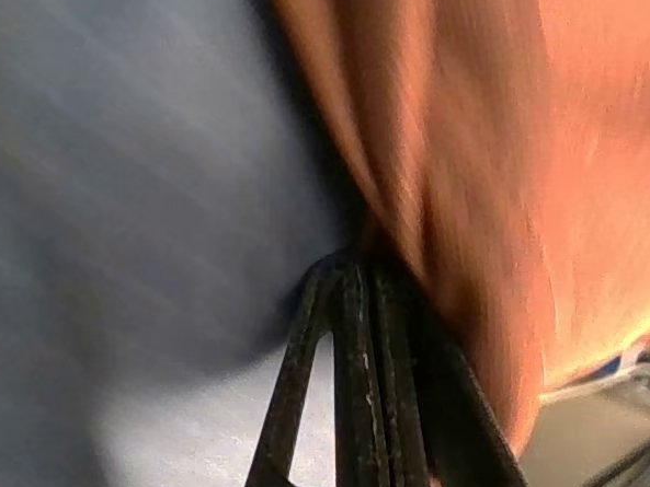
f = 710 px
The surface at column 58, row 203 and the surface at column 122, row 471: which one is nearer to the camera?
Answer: The surface at column 58, row 203.
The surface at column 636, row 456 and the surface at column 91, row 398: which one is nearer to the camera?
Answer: The surface at column 91, row 398.
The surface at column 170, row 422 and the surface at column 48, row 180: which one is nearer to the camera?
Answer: The surface at column 48, row 180.
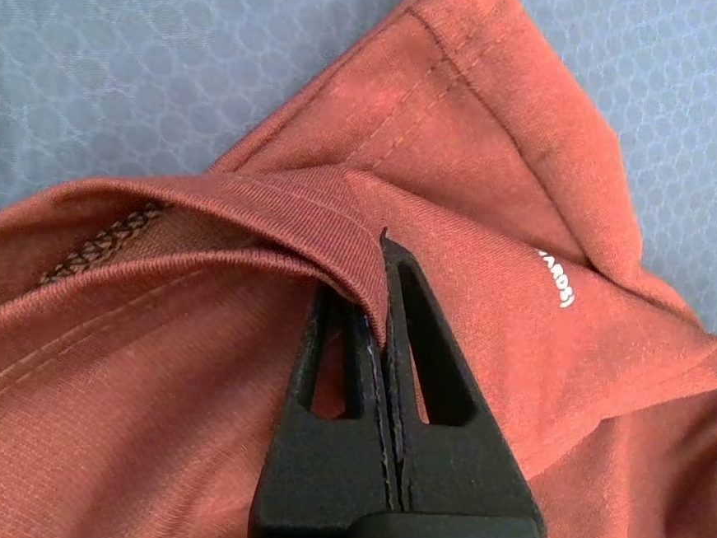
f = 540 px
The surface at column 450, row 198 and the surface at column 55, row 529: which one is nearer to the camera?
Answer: The surface at column 55, row 529.
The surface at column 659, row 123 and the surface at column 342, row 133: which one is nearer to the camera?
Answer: The surface at column 342, row 133.
